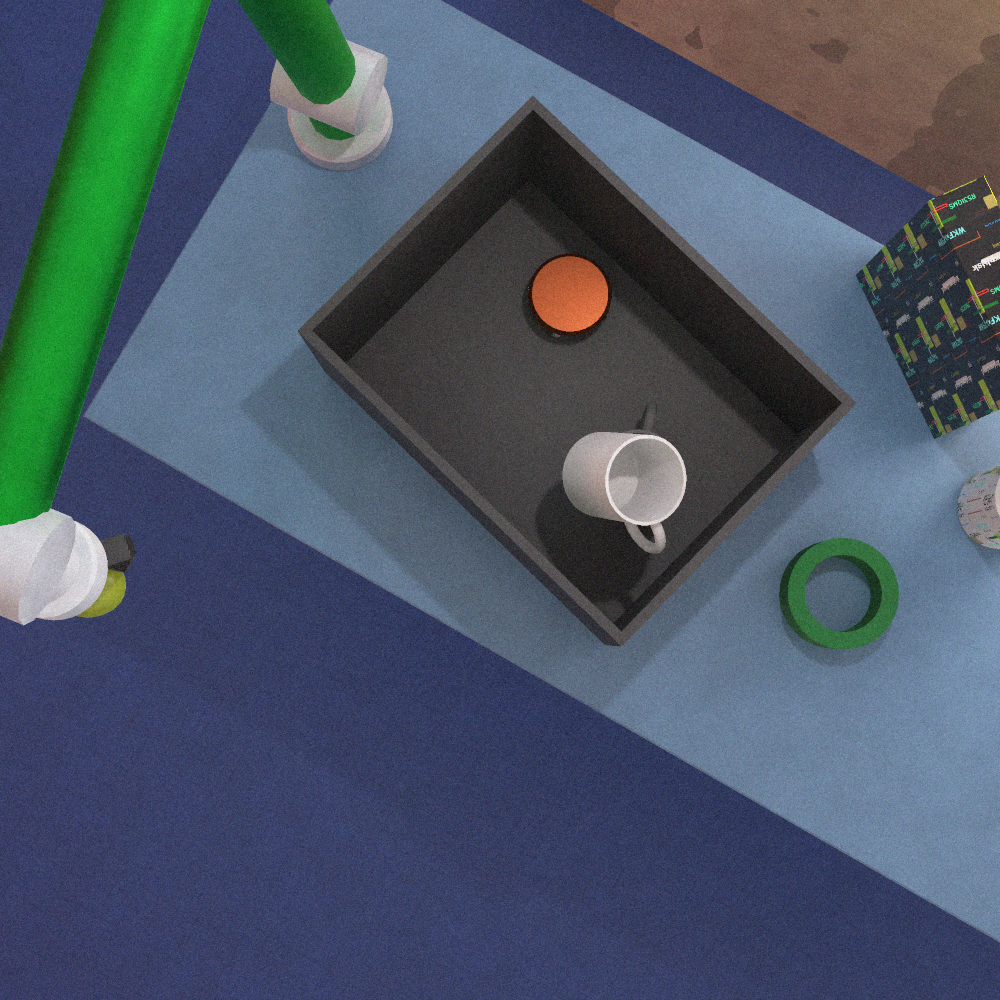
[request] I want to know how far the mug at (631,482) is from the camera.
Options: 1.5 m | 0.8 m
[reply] 1.5 m
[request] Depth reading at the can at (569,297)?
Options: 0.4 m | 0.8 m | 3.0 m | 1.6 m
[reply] 1.6 m
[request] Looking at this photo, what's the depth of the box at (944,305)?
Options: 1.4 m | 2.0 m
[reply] 1.4 m
